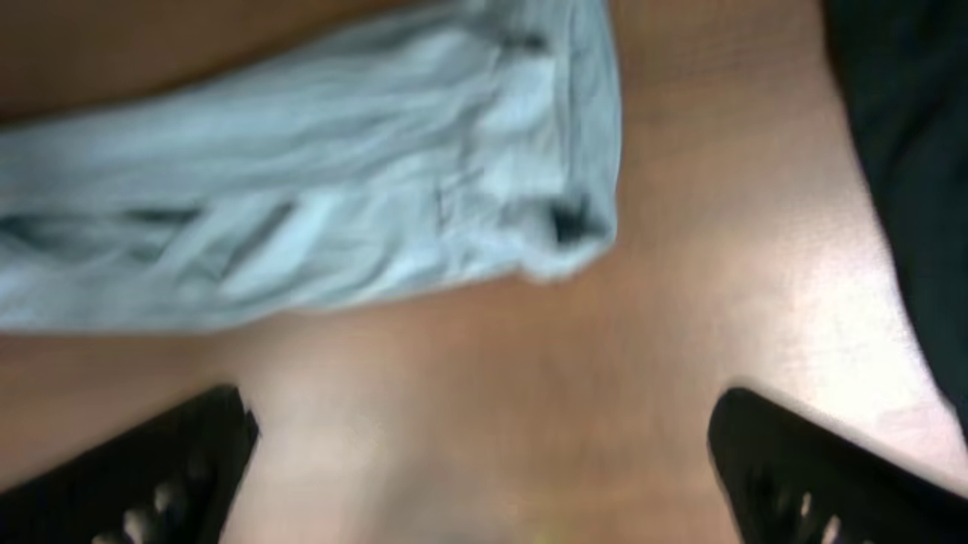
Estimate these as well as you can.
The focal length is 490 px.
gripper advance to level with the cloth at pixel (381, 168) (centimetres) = 21
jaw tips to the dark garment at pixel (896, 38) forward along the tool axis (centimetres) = 16
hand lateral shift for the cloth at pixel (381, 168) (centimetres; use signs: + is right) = -6
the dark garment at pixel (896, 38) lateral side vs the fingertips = right
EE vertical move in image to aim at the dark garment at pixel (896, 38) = up
